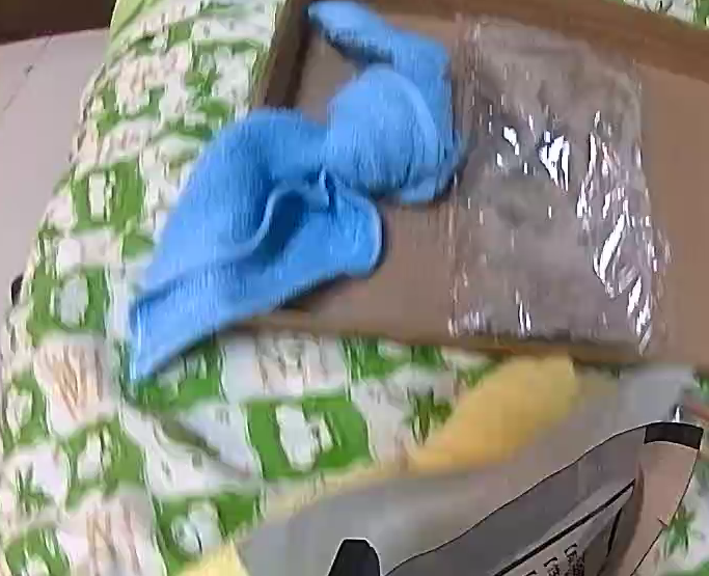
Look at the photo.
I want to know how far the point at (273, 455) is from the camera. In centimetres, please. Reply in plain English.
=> I'd say 23.7 centimeters.
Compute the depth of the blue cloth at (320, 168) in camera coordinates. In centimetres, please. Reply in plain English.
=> Around 26.3 centimeters.
